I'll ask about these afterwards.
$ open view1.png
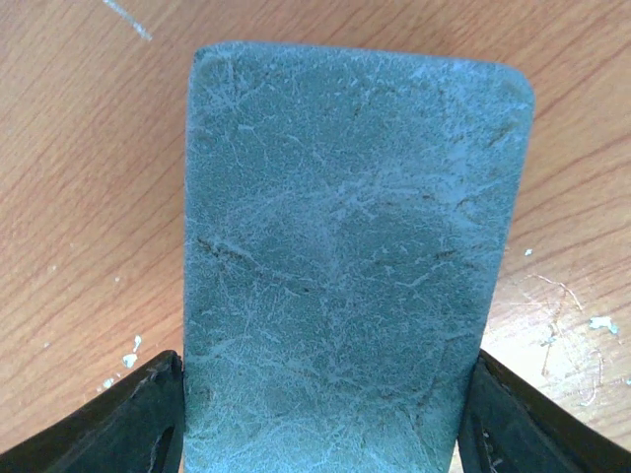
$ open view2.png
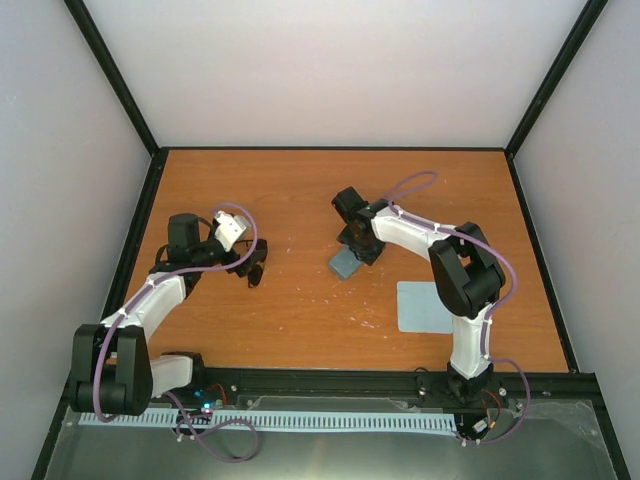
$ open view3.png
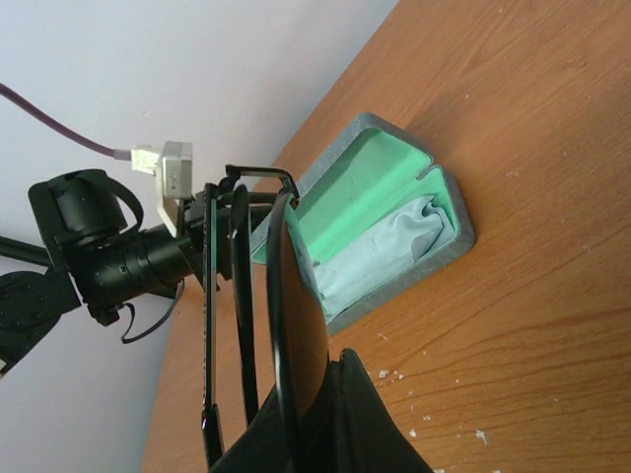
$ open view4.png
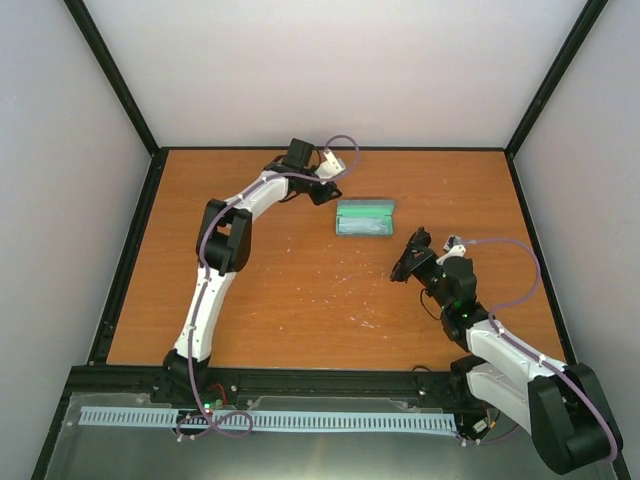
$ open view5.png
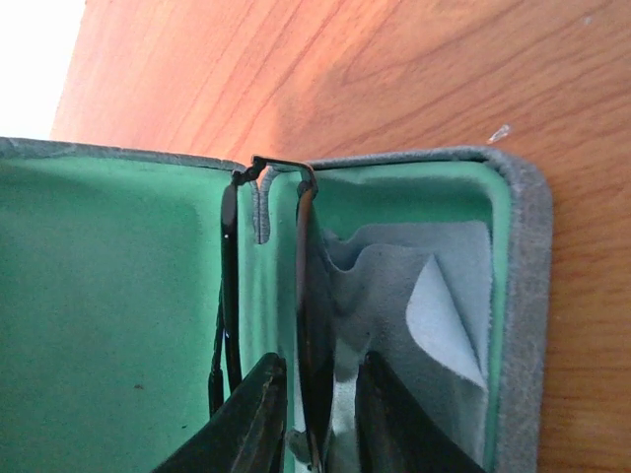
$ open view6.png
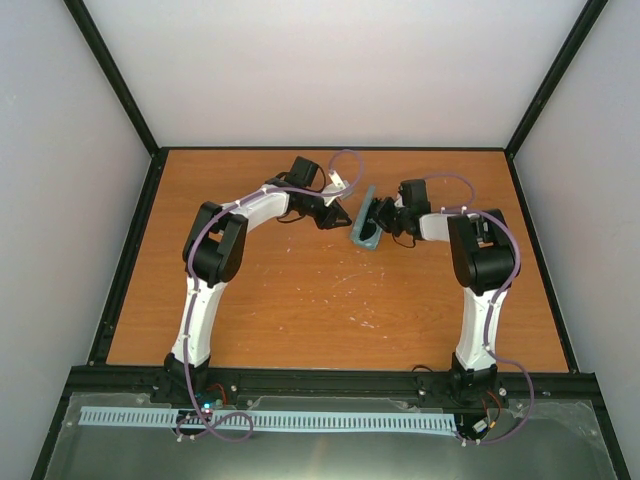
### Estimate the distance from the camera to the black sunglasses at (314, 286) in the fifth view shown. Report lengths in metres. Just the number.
0.08

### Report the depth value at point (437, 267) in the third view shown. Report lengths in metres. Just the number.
0.24

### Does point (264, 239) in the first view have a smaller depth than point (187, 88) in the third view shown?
Yes.

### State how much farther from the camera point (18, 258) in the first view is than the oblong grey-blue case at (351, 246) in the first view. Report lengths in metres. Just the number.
0.07

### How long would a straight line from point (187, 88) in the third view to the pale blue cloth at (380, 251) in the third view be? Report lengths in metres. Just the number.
0.40

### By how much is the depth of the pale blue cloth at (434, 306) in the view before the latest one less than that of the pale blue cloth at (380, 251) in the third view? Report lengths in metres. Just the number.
0.22

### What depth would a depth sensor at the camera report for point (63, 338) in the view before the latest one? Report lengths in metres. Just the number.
0.08

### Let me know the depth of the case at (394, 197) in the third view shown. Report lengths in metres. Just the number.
0.29

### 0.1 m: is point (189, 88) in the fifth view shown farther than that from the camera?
Yes.

